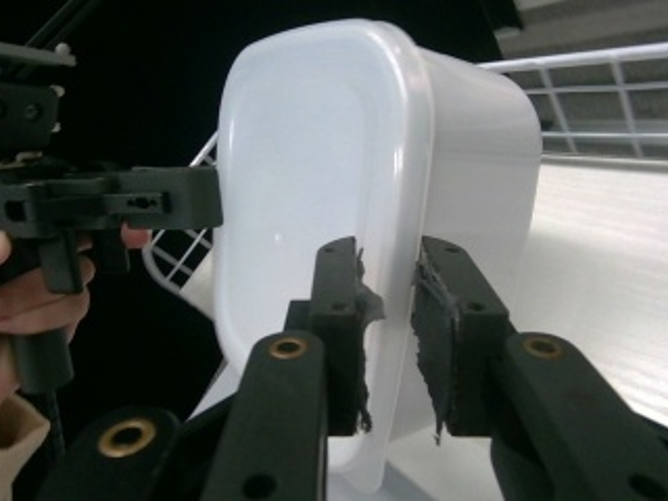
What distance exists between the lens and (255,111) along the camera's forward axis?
0.571 feet

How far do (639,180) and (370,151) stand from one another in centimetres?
34.8

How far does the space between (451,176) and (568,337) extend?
0.832 ft

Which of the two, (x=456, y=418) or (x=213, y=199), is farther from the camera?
(x=213, y=199)

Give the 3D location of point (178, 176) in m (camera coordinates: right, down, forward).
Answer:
(-0.061, -0.029, 0.179)

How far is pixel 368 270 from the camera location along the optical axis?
110 mm

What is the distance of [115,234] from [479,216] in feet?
0.525

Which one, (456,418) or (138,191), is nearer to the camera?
(456,418)

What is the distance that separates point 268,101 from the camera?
168 mm

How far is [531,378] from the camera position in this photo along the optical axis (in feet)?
0.199

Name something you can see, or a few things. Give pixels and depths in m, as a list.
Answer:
- container (326,157): 0.139 m

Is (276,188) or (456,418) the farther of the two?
(276,188)

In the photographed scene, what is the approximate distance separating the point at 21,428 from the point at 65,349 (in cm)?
8.6

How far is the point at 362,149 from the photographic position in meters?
0.120

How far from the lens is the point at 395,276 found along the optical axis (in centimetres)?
10.5

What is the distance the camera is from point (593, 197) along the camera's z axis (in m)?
0.380

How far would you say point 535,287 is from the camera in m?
0.373

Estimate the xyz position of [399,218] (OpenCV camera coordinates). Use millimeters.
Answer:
(15, -7, 102)
